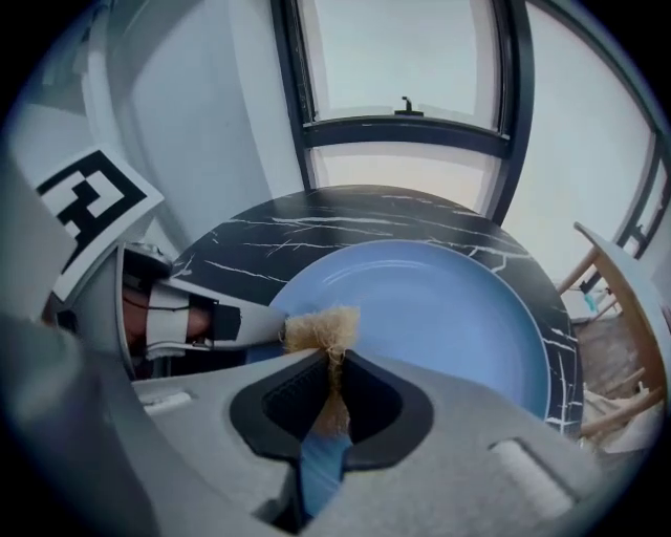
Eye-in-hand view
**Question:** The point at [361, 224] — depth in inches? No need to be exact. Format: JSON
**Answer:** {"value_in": 11}

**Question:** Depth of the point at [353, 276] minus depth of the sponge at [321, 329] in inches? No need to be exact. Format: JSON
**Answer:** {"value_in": 3}

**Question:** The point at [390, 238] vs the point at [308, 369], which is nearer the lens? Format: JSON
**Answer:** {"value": "point at [308, 369]"}

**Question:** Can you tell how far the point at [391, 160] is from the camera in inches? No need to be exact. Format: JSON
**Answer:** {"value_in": 24}

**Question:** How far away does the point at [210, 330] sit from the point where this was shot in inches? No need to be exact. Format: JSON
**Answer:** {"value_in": 3}

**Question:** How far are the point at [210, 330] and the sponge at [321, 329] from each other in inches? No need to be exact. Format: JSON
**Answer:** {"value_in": 3}

